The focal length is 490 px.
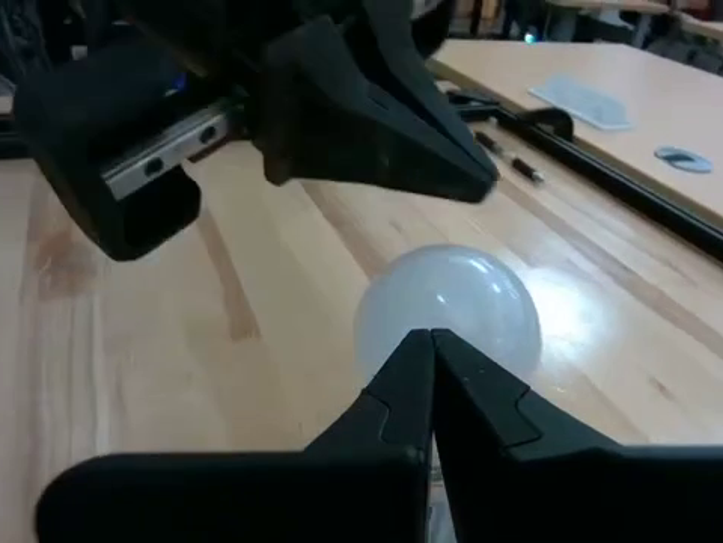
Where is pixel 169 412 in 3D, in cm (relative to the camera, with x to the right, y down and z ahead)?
(-10.4, 7.7, 27.6)

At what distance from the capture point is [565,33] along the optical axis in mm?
2522

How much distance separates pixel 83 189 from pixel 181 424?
0.173 meters

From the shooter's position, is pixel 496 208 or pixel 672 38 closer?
pixel 496 208

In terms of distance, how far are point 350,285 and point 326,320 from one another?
43mm

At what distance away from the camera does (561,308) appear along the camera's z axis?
368mm

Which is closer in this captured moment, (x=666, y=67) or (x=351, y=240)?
(x=351, y=240)

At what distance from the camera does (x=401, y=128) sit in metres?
0.154

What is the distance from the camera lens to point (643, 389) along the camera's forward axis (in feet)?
1.004

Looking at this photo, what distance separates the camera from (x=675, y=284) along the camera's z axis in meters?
0.404

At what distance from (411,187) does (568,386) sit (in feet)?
0.679

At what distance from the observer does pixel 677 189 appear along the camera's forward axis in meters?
0.549

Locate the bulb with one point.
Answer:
(445,302)

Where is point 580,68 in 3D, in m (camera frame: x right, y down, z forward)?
(0.472, -0.436, 1.012)

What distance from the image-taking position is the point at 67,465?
9.79 inches

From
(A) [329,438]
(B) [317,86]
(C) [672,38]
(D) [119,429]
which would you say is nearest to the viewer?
(A) [329,438]

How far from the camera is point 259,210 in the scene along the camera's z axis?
451 millimetres

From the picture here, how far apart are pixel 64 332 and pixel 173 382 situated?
8.5cm
